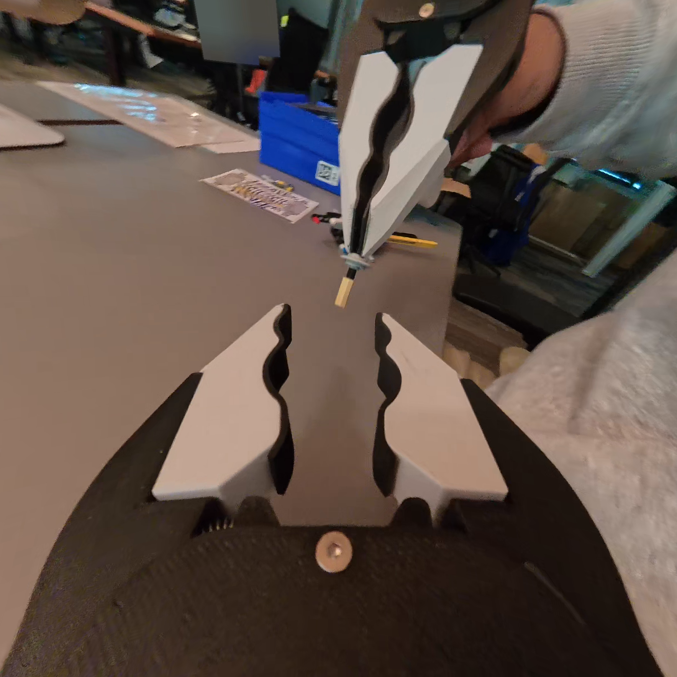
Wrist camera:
- Find the depth of pixel (24, 108). Give it in centimeters. Round it. Digits only.
= 43
- Give the depth of pixel (669, 165) relative to the camera. Give it in centimeters. Round it. Digits only.
= 24
- Depth ordering question: pixel (258, 276) in front of pixel (531, 284) relative to the camera? Answer yes or no.
= yes
- How far away from the viewer does pixel (460, 354) sit? Give it in centimeters. Round it. Digits only.
= 34
- Now find how far pixel (456, 423) is from pixel (669, 165). Give it in centimeters. Round it. Digits only.
= 32
